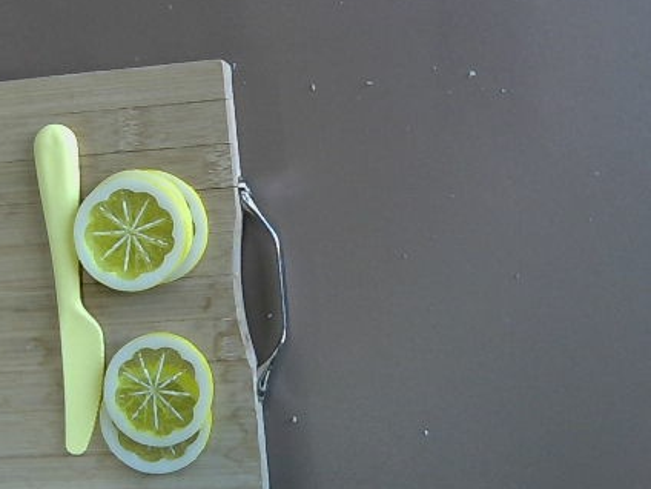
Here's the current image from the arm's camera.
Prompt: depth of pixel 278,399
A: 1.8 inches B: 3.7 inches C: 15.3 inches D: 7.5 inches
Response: C

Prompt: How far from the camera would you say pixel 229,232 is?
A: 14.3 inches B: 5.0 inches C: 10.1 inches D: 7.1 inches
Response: A

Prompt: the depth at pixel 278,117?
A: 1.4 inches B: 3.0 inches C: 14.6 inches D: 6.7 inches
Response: C

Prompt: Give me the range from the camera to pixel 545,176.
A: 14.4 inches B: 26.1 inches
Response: A

